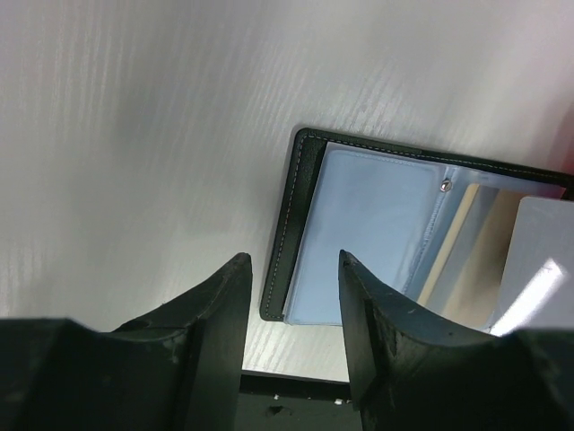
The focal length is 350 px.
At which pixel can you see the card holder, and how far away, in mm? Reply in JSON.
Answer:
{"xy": [368, 224], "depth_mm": 172}

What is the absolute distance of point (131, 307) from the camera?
0.566ft

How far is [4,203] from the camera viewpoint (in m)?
0.141

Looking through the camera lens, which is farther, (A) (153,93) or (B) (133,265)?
(B) (133,265)

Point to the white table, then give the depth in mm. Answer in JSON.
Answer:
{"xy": [134, 135], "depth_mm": 139}

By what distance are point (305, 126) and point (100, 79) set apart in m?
0.081

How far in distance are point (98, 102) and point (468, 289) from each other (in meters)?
0.204

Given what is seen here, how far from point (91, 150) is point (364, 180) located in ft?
0.381

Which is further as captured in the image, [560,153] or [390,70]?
[560,153]

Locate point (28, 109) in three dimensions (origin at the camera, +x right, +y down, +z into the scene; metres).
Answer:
(-0.098, -0.039, 0.129)

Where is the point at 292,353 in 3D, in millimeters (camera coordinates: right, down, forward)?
(1, 81, 206)

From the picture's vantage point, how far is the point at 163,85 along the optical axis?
13.4cm

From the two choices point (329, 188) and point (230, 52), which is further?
point (329, 188)

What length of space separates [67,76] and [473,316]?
234 millimetres

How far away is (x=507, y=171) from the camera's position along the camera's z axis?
17.4 centimetres

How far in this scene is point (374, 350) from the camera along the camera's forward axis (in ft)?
0.258

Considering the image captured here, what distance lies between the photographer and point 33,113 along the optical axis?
0.130m

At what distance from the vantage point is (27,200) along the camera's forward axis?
14.2 centimetres

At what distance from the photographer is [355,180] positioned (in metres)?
0.162
